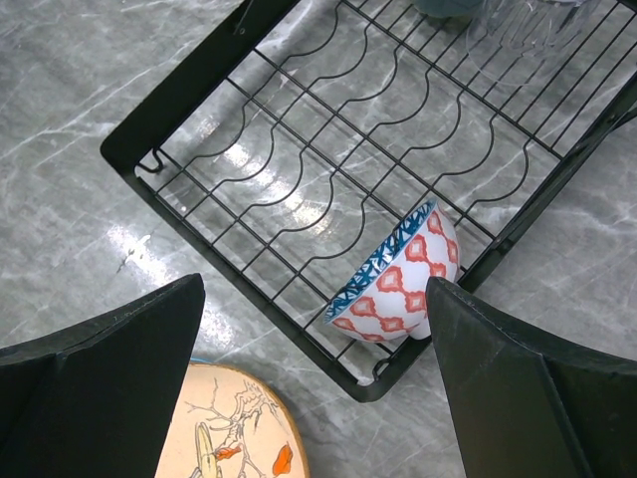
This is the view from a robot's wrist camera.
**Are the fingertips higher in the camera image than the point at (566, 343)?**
yes

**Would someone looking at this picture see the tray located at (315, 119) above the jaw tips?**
yes

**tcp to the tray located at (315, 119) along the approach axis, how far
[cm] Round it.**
24

